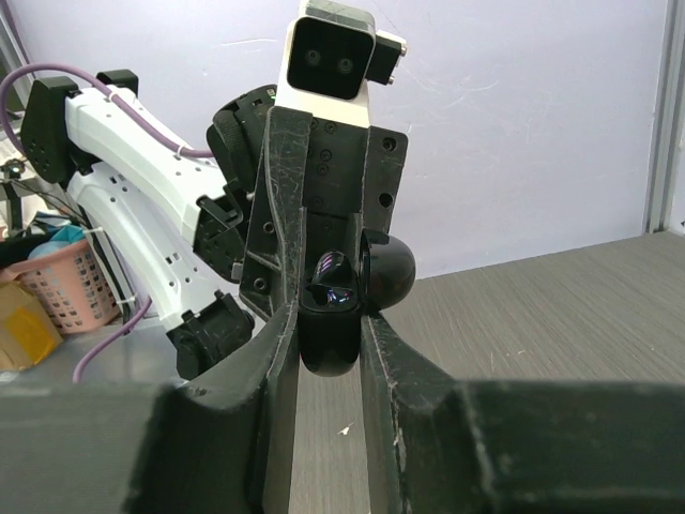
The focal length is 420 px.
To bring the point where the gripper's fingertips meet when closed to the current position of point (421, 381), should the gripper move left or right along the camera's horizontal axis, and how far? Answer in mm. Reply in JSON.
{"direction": "right", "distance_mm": 18}

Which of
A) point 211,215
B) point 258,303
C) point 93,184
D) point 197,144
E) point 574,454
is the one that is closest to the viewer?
point 574,454

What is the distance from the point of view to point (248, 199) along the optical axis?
330mm

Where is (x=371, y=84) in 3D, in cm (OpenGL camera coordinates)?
(5.7, 28.7, -67.6)

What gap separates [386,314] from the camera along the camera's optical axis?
0.674 m

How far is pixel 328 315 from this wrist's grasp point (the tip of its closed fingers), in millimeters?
22

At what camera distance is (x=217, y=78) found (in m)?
0.656

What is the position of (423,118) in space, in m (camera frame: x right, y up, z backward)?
(0.144, 0.240, -0.700)

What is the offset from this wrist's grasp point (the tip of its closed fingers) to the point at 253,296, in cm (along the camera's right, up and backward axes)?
(-4.1, 0.0, -6.6)

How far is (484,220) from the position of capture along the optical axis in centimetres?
77.7

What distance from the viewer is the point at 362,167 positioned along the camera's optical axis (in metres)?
0.218

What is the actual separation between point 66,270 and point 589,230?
0.975 m

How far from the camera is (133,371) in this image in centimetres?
66.9

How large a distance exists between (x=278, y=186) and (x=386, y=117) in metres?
0.553

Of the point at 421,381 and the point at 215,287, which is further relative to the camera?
the point at 215,287

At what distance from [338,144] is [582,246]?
2.476ft

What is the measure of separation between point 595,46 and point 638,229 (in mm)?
354

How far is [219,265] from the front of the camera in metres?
0.354

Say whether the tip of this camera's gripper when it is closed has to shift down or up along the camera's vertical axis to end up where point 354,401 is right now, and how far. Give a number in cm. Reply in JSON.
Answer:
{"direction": "down", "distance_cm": 15.3}

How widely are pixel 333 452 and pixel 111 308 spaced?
0.596 meters

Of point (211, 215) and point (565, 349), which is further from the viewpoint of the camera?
point (565, 349)

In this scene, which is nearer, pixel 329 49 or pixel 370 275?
pixel 370 275

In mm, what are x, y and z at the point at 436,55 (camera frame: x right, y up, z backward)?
(157, 327, -661)

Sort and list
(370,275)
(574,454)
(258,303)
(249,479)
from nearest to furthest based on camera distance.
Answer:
(574,454) → (249,479) → (370,275) → (258,303)

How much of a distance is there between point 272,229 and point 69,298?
73.0 centimetres

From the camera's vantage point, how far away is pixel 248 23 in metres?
0.626

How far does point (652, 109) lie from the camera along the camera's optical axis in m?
0.708
